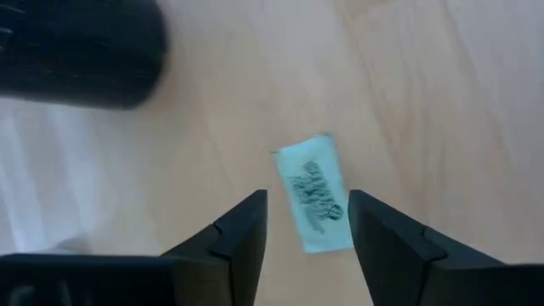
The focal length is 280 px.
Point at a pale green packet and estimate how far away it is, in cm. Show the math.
Location: (307, 160)
Edge pixels: (302, 142), (329, 250)
Size in pixels = √((329 - 302)² + (250 - 142)²) = 111 px
True size ≈ 6.4 cm
Distance from the camera = focal length · true size / size in pixels = 280 · 6.4 / 111 = 16.1 cm
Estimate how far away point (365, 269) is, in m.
0.086
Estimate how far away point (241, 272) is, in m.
0.068
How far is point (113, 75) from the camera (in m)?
0.155
